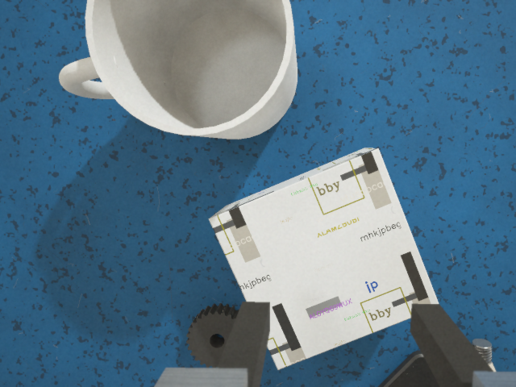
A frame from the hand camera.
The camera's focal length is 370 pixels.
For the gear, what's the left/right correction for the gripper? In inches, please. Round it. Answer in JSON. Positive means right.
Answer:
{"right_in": -3}
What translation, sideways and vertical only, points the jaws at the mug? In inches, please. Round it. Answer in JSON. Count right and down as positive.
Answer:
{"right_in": -4, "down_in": -5}
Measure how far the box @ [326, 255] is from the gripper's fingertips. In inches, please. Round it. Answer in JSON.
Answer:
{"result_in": 3}
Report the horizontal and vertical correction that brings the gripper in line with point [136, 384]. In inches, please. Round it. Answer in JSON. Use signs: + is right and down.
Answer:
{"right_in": -6, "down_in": 5}
